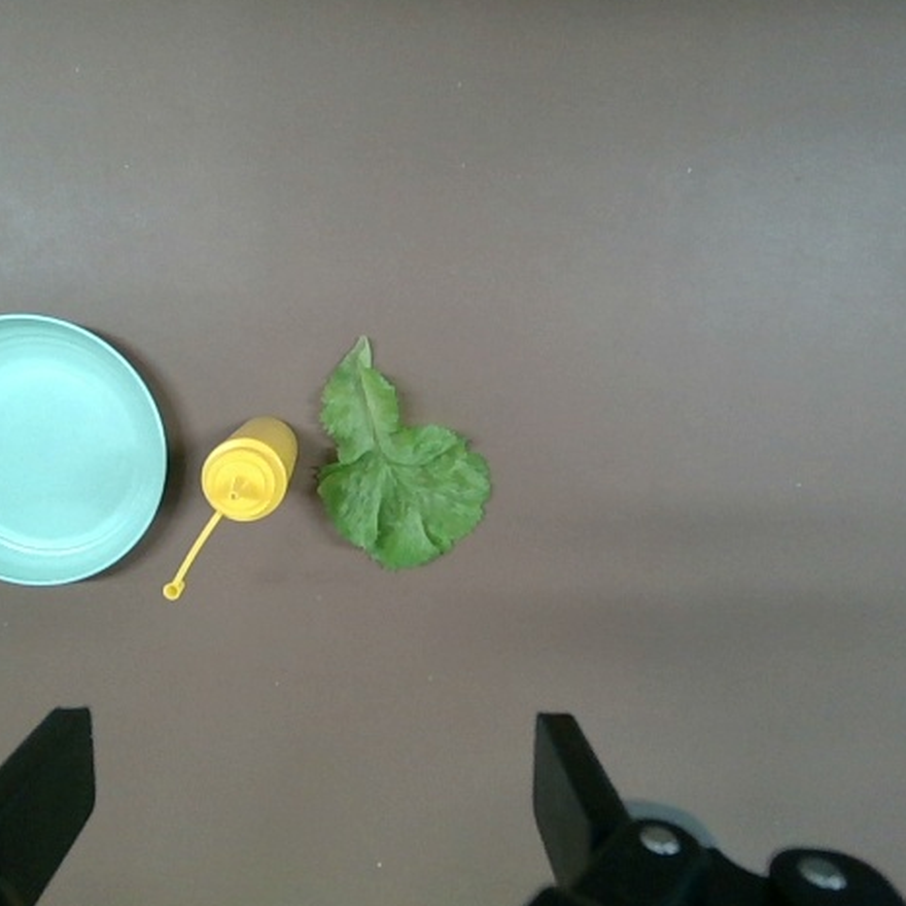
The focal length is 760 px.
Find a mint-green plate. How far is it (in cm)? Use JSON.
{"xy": [30, 444], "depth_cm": 55.9}
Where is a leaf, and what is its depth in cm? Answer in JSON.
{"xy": [407, 490], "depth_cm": 55.4}
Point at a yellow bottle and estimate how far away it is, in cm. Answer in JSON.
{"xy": [245, 471], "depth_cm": 41.0}
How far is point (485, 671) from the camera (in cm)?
58.6
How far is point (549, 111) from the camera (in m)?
0.518
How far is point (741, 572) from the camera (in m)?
0.568
